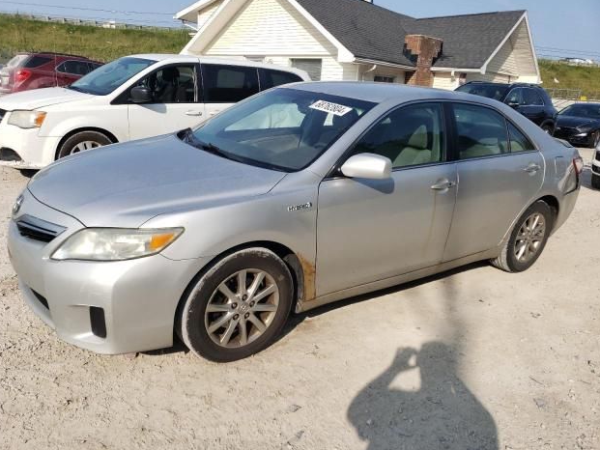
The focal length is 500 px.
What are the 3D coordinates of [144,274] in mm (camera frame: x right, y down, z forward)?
(-774, 248, 2488)

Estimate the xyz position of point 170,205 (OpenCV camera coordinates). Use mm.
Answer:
(-679, -104, 2625)

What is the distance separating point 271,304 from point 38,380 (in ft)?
4.38

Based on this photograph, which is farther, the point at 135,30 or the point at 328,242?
the point at 135,30

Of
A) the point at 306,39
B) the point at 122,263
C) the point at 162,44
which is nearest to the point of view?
the point at 122,263

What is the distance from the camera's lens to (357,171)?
304 centimetres

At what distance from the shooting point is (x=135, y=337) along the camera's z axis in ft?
8.55

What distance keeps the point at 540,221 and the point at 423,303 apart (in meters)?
1.60

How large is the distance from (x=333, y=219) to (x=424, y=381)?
1.11 metres

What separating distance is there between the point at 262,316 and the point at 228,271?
46 cm

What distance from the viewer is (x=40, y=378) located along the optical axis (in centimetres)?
272

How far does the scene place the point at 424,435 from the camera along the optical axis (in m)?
2.55

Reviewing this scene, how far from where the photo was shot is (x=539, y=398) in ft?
9.60

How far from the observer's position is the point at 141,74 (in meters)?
6.64

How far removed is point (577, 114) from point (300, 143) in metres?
16.7

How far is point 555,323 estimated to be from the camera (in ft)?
12.7

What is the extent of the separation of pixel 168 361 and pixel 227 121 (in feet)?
6.41

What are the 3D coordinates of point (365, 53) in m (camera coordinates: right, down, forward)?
(2.29, -5.97, 17.49)

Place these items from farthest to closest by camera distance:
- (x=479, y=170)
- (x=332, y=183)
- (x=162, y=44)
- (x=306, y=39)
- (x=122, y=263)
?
(x=162, y=44) > (x=306, y=39) > (x=479, y=170) > (x=332, y=183) > (x=122, y=263)

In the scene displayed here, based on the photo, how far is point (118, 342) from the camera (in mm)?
2575

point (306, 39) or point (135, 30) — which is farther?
point (135, 30)

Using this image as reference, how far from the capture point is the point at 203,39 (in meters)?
20.6

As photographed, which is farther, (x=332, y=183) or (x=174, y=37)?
(x=174, y=37)
